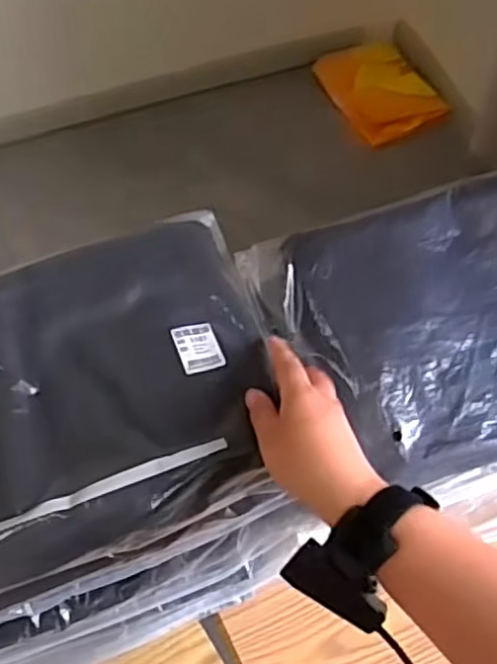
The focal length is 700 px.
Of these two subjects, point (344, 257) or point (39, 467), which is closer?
point (39, 467)

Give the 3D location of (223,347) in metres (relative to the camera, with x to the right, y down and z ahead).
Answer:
(-0.018, 0.016, 0.530)

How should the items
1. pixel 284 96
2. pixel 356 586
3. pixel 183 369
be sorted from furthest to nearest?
pixel 284 96
pixel 183 369
pixel 356 586

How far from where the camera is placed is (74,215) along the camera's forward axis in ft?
7.649

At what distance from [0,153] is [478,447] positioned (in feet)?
6.718

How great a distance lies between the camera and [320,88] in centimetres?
228.9

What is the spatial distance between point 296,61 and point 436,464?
78.21 inches

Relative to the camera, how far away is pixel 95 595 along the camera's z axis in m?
0.546

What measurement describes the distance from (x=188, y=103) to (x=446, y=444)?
6.657 feet

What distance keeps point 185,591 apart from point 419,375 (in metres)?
0.275

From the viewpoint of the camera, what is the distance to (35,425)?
498 mm

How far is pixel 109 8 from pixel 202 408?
2045mm

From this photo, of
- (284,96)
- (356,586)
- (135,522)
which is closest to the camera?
(356,586)

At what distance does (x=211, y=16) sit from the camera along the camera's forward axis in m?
2.294

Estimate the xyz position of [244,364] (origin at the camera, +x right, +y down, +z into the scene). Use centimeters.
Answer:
(-0.3, 2.8, 52.0)

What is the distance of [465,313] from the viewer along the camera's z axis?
550mm

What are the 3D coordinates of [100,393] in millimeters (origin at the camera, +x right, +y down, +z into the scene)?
(-108, 49, 512)

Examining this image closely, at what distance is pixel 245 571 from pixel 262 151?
1.881 meters

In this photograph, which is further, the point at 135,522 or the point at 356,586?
the point at 135,522

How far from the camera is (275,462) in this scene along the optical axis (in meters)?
0.443

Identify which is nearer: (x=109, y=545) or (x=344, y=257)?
(x=109, y=545)

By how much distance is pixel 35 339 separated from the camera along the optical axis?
0.530 m

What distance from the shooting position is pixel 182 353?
0.524 m
